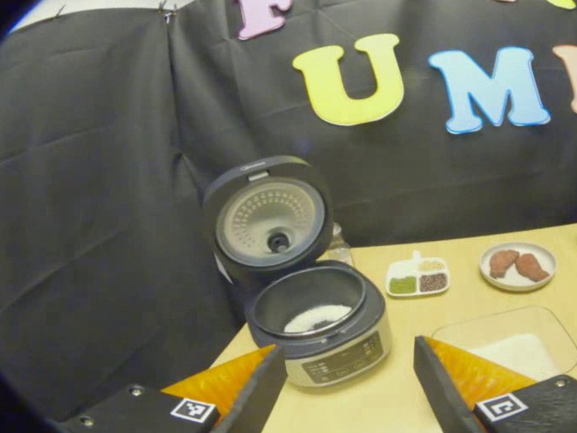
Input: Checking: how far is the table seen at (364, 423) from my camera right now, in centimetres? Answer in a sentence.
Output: Measured from the camera, the table seen at (364, 423) is 31.5cm away.
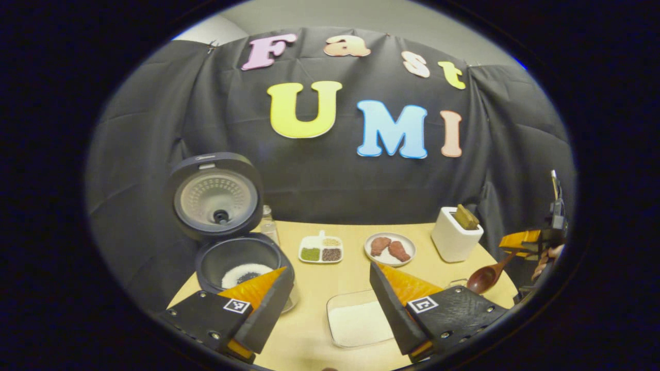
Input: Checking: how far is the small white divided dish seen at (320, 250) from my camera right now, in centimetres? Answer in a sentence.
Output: Measured from the camera, the small white divided dish seen at (320, 250) is 60.5cm away.
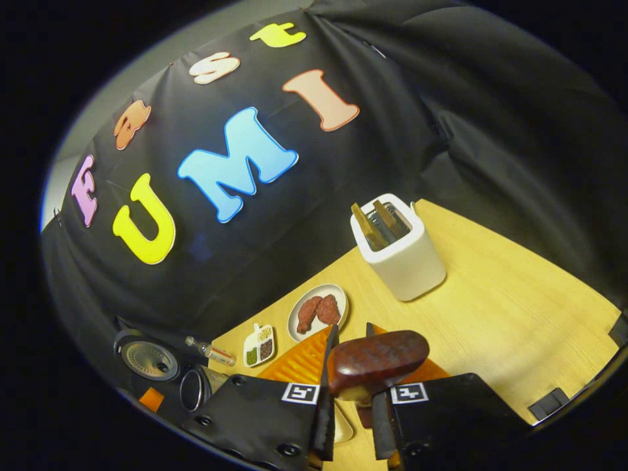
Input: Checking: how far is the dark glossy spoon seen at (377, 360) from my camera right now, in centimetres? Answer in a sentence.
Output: Measured from the camera, the dark glossy spoon seen at (377, 360) is 5.7cm away.
